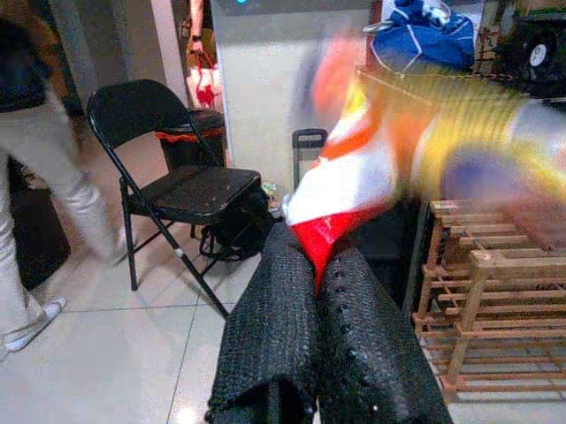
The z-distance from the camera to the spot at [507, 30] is 50.0 inches.
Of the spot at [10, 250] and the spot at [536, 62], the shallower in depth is the spot at [536, 62].
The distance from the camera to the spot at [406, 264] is 38.3 inches.
